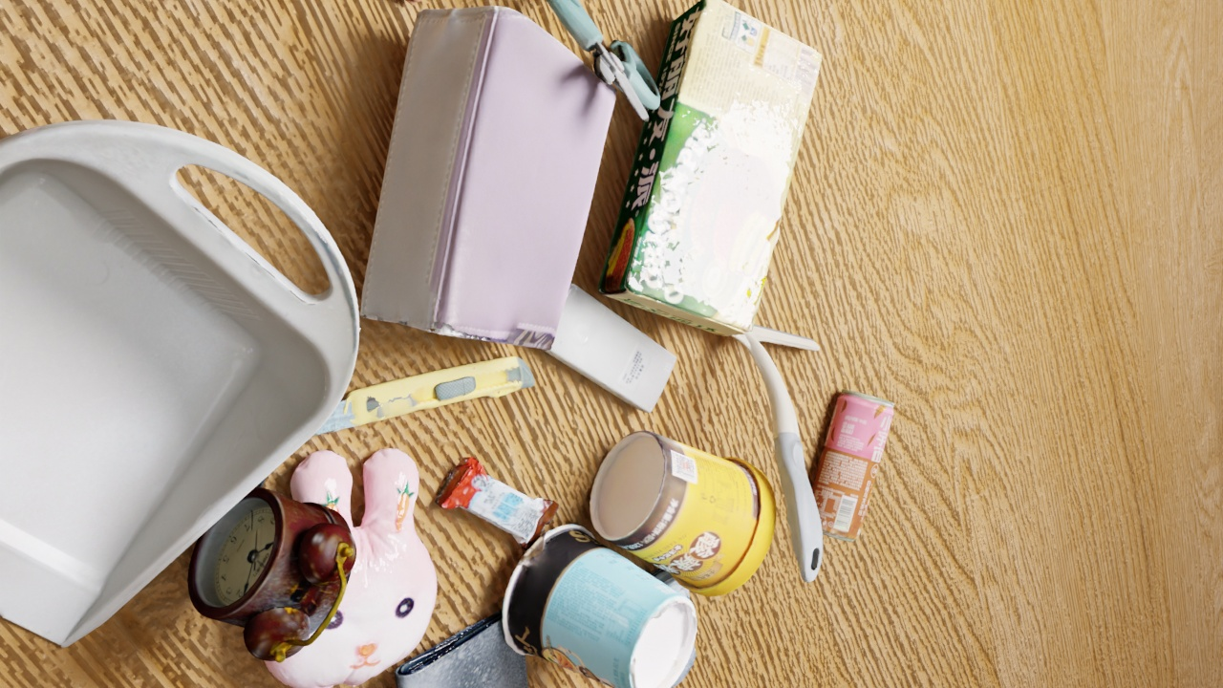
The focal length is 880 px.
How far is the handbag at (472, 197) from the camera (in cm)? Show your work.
Edges: (520, 12), (454, 337)
True span across the line of sight ≈ 21.9 cm
Span in pixels = sqrt((520 - 454)^2 + (337 - 12)^2) = 332 px
Depth = focal length * true span / span in pixels = 880 * 21.9 / 332 = 58.0 cm
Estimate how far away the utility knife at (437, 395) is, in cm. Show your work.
Edges: (329, 416), (532, 372)
True span across the line of sight ≈ 14.7 cm
Span in pixels = sqrt((532 - 329)^2 + (416 - 372)^2) = 208 px
Depth = focal length * true span / span in pixels = 880 * 14.7 / 208 = 62.2 cm
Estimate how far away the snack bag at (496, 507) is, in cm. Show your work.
Edges: (447, 477), (543, 530)
True span across the line of sight ≈ 8.3 cm
Span in pixels = sqrt((543 - 447)^2 + (530 - 477)^2) = 110 px
Depth = focal length * true span / span in pixels = 880 * 8.3 / 110 = 66.4 cm
